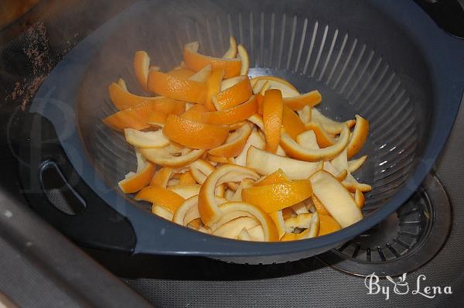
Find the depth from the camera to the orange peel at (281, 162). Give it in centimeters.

About 56.9 cm.

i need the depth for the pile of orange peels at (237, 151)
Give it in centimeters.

Somewhere near 58.9 cm.

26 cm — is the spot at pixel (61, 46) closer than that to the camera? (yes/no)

No

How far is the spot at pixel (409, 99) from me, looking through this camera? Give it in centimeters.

The camera is 59.2 cm from the spot at pixel (409, 99).

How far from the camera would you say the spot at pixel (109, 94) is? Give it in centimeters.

About 60.5 cm from the camera.

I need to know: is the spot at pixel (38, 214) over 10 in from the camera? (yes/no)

Yes

